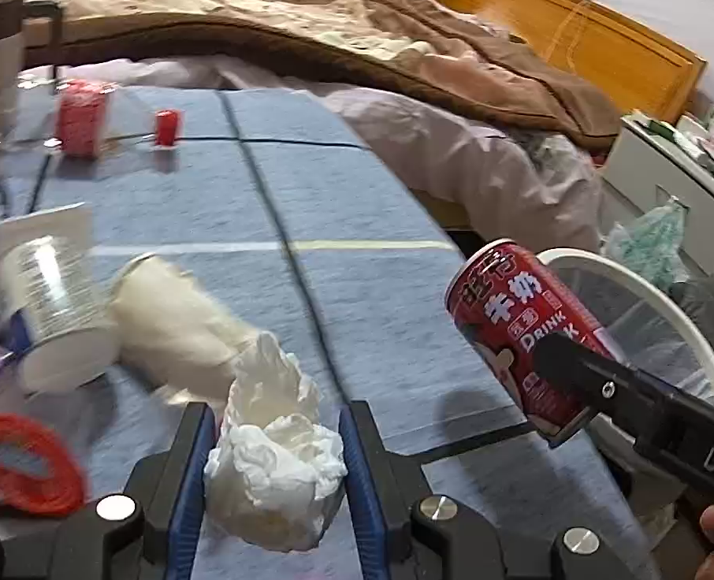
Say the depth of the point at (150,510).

The point at (150,510) sits about 2.8 in away.

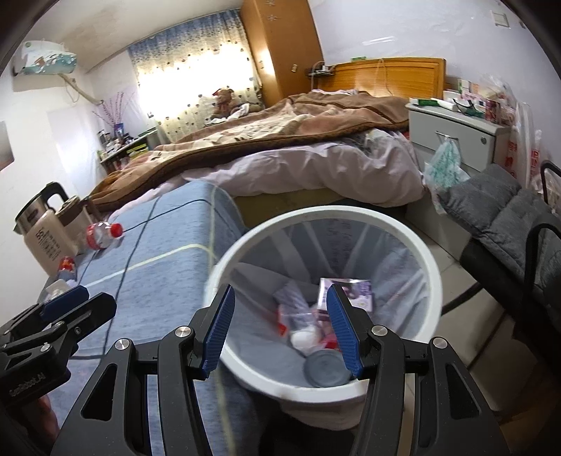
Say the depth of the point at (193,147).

The point at (193,147) sits about 50.4 in away.

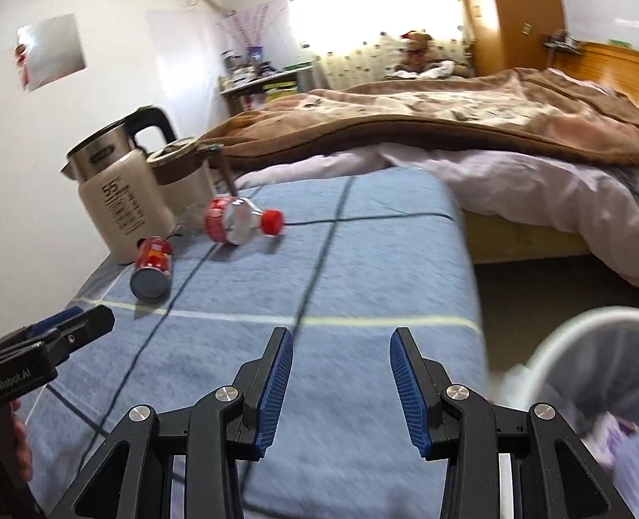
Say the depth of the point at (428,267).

The point at (428,267) sits about 10.1 in away.

